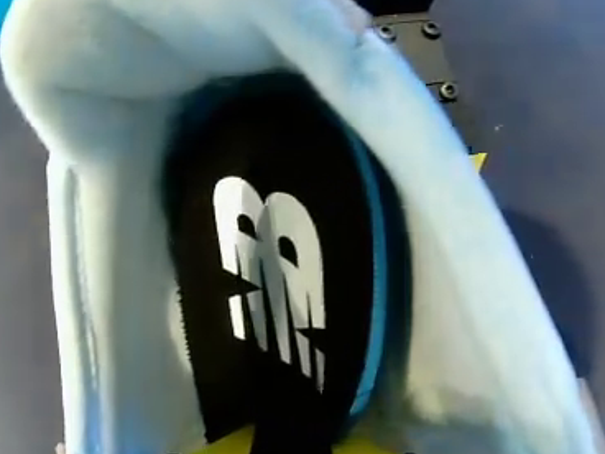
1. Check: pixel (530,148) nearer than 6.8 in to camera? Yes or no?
yes
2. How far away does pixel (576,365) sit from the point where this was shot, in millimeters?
106 mm
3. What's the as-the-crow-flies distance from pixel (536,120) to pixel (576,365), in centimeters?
11.0 cm
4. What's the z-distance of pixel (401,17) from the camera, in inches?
3.4 in
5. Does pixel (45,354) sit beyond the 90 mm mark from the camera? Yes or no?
yes
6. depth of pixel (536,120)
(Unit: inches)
5.1 in
